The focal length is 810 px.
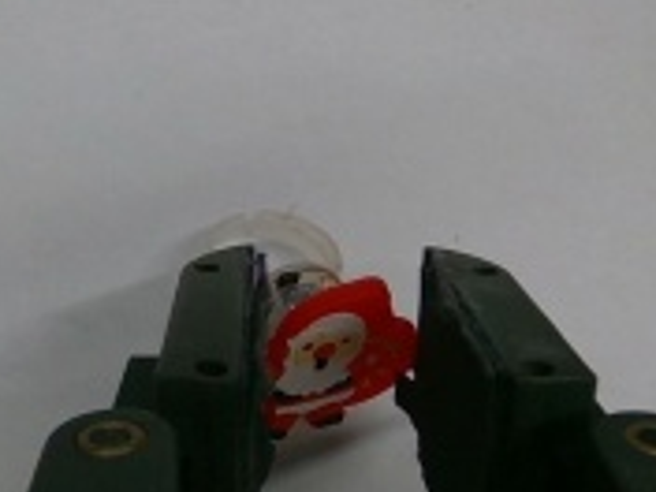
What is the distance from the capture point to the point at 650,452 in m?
0.071

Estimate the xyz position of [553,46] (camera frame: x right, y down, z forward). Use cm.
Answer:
(4.3, -3.8, 16.2)

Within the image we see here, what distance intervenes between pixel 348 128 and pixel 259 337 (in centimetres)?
6.0

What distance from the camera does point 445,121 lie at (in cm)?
14.6

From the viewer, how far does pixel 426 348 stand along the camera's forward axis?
9.5cm

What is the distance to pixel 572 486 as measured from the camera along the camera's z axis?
77mm

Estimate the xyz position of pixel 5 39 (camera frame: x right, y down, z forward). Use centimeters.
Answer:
(-5.1, -3.3, 12.9)

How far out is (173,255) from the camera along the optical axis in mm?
120

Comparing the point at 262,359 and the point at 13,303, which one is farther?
the point at 13,303

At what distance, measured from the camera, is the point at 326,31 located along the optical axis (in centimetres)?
14.8

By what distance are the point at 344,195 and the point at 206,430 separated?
0.214 ft

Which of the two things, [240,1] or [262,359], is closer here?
[262,359]

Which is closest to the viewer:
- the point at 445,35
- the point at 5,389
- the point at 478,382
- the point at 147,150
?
the point at 478,382

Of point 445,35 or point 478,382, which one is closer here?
point 478,382

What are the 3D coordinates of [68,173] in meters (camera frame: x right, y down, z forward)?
(-0.039, -0.011, 0.121)

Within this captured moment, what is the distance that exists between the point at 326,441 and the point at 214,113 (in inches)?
2.22

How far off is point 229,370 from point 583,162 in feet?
0.318

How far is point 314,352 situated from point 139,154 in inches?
2.05

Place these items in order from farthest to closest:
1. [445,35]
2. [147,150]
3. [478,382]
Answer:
1. [445,35]
2. [147,150]
3. [478,382]

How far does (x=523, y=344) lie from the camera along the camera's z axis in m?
0.082

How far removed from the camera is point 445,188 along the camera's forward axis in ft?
0.459

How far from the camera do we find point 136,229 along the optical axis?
120 mm
